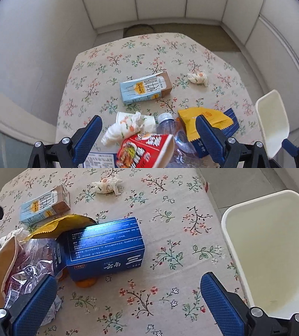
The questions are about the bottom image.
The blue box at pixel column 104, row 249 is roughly 7.0 cm across.
